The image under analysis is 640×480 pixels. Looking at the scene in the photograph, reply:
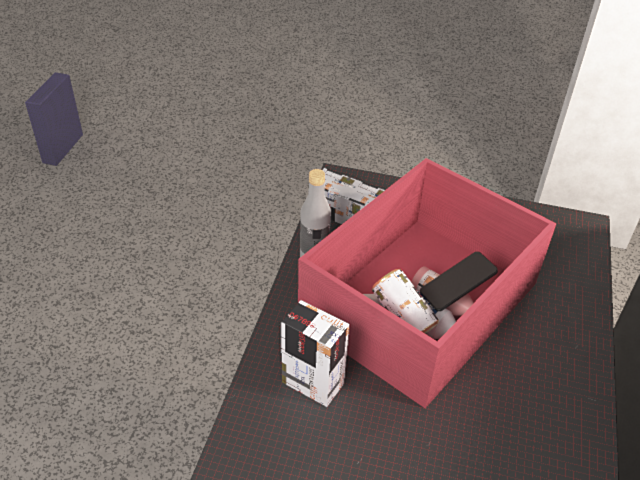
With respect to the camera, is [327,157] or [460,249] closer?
[460,249]

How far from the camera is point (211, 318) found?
2420 millimetres

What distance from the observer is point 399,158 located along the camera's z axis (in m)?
3.072

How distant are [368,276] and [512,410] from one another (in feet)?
1.297

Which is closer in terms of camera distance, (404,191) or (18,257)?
(404,191)

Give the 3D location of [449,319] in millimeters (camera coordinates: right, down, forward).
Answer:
(241, 148, 1376)

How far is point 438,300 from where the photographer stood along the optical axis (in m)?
1.386

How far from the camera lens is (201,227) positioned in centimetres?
273.3

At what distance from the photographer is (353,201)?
1580 millimetres

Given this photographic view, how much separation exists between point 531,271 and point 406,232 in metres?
0.298

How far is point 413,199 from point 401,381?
432 mm

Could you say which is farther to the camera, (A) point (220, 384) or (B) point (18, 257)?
(B) point (18, 257)

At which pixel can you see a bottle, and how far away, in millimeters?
(314,213), 1435 millimeters

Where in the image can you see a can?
[404,301]

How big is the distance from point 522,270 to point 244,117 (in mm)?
2088

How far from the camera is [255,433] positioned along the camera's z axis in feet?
4.120

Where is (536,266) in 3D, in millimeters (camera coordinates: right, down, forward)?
(425, 52, 1455)

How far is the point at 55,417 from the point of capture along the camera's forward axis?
7.006 feet

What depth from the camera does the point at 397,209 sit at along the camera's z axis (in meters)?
1.533
